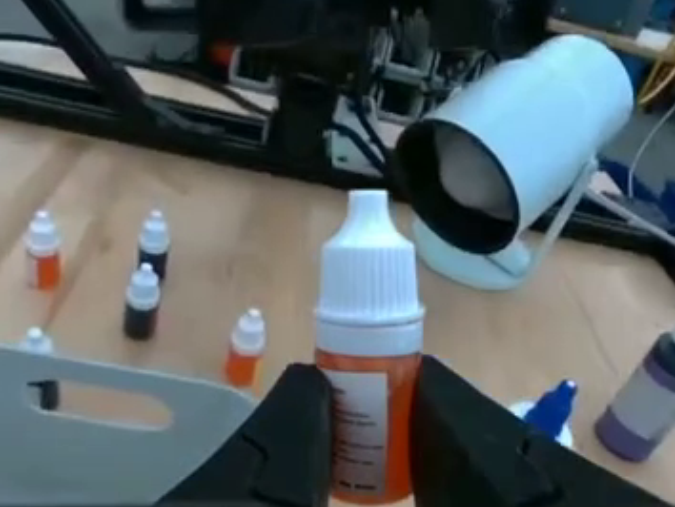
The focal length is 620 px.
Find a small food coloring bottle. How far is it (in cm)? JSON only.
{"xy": [44, 269], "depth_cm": 36.5}
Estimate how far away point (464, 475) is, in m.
0.072
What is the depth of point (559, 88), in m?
0.408
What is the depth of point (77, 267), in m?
0.394
